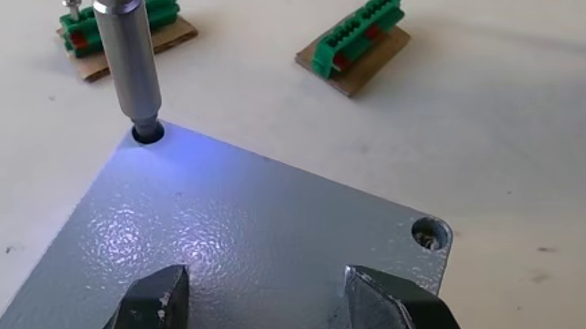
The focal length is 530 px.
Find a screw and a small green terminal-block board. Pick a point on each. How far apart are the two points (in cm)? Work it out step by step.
Screw: pixel (70, 2), depth ≈ 19.5 cm
Small green terminal-block board: pixel (360, 31), depth ≈ 19.8 cm
Offset across the image ≈ 10.9 cm
Depth offset = 19.8 − 19.5 = 0.3 cm
Straight-line distance = √(offset across the image² + depth offset²) = √(10.9² + 0.3²) = 10.9 cm
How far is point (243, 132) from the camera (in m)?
0.196
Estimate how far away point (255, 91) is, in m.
0.206
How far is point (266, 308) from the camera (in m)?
0.101
